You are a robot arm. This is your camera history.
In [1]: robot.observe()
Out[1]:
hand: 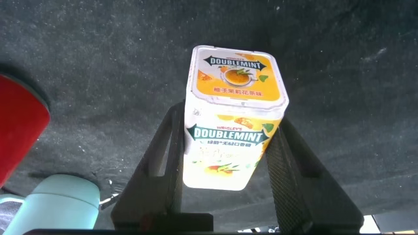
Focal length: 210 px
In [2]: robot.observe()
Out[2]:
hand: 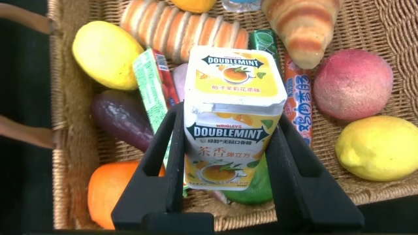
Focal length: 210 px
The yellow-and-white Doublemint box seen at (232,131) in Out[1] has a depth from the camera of 10 cm.
